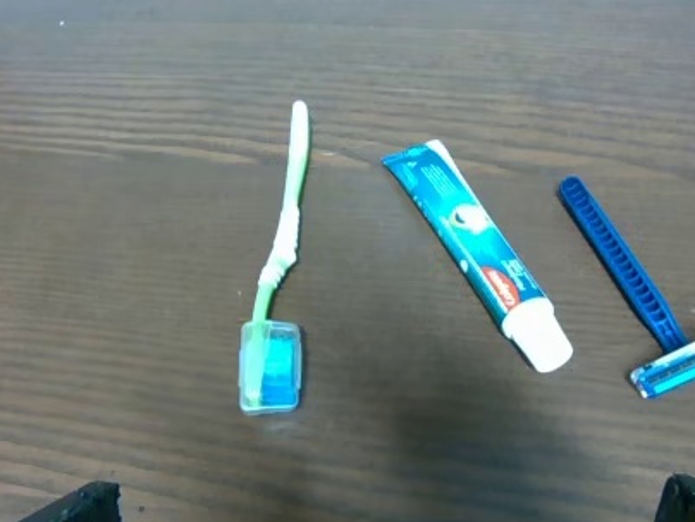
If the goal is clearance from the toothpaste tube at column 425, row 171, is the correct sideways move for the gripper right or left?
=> Left
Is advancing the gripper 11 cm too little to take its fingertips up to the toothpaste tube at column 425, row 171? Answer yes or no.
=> Yes
